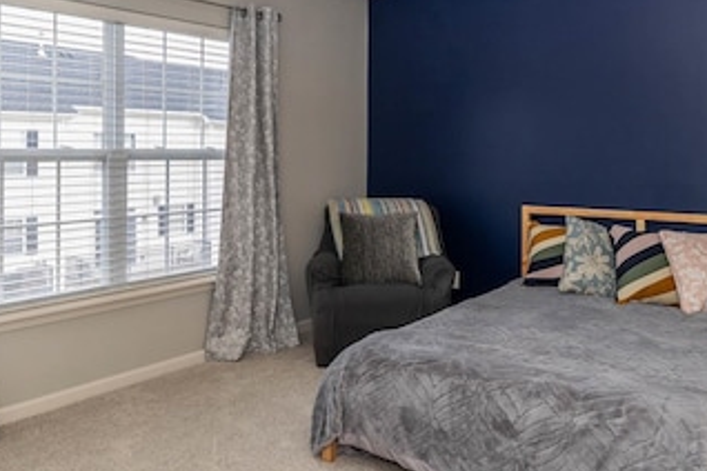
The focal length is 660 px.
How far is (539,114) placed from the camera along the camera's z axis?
4280mm

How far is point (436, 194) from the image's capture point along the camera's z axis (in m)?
4.86

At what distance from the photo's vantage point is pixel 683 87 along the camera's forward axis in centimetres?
367

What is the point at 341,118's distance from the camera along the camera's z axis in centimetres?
499

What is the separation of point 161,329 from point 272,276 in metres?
0.75

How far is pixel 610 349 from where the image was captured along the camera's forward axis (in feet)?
8.91

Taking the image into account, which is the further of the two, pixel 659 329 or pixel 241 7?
pixel 241 7

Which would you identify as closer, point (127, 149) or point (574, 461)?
point (574, 461)

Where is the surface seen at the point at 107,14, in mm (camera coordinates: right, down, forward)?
(-1323, -1199, 3496)

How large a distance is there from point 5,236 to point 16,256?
0.12 meters

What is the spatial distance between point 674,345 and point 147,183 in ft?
9.36

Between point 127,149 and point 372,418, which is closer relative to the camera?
point 372,418

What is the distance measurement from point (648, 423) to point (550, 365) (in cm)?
45

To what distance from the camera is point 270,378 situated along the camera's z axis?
3.93 meters

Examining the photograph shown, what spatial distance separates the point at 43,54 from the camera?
3.32 meters

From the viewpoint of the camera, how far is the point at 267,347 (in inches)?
173

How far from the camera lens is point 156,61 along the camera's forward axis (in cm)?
379

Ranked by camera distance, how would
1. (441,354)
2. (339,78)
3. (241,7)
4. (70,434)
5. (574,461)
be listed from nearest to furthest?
(574,461)
(441,354)
(70,434)
(241,7)
(339,78)

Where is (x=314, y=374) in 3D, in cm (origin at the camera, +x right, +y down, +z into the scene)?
(-22, 78, 399)

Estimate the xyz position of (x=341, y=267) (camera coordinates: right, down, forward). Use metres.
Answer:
(-0.07, 0.18, 4.29)

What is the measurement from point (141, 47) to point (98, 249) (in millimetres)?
1150

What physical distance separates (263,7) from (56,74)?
1.40 m

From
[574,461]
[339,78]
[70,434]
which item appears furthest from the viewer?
[339,78]
